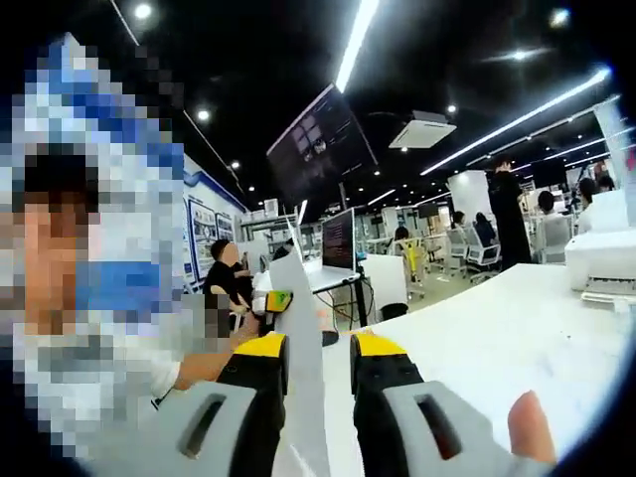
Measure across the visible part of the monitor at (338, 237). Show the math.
True span ≈ 22.3 cm
Edge pixels: (338, 214), (338, 267)
Span in pixels = 267 - 214 = 53 px
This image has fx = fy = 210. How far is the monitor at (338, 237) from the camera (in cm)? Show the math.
Distance from the camera = focal length · true span / span in pixels = 210 · 22.3 / 53 = 88.4 cm
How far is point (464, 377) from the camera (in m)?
0.24
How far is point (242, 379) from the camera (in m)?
0.07
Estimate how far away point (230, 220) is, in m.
4.13
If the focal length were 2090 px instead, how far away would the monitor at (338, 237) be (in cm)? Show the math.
Distance from the camera = focal length · true span / span in pixels = 2090 · 22.3 / 53 = 879.4 cm
